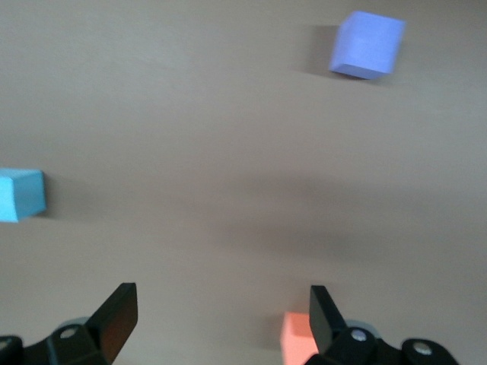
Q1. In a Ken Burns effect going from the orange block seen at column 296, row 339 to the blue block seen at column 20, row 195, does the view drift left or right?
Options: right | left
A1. left

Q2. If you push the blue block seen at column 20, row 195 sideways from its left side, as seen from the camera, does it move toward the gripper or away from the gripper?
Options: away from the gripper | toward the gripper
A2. toward the gripper

